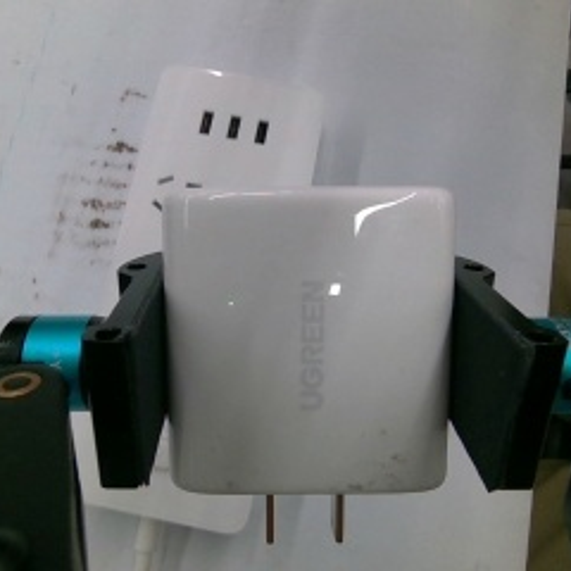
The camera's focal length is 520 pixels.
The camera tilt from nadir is 12°.
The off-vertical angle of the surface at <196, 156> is 90°.
